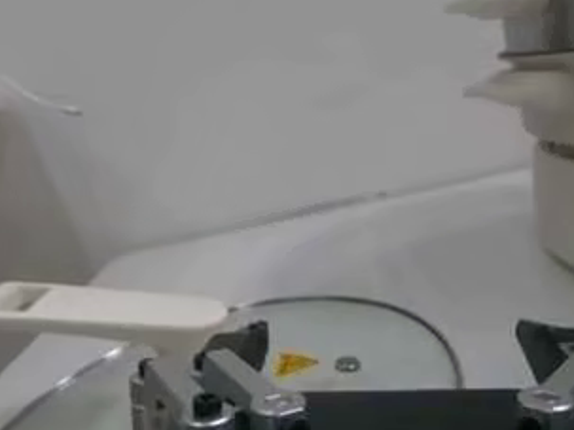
> Is it more than 90 mm from the camera to pixel <326, 429>?
Yes.
> How far back from pixel <294, 256> is pixel <158, 192> along the optical axis? Tell me briefly.
Depth difference is 163 mm.
> So how far is pixel <294, 256> from pixel <279, 108>? Tell me briefly.
The distance is about 206 mm.
> Let me know whether pixel <46, 222> is farther from the camera than 2000 mm.
No.
> How much distance separates the camera from pixel <266, 203>? Tell me briefly.
The camera is 775 mm from pixel <266, 203>.
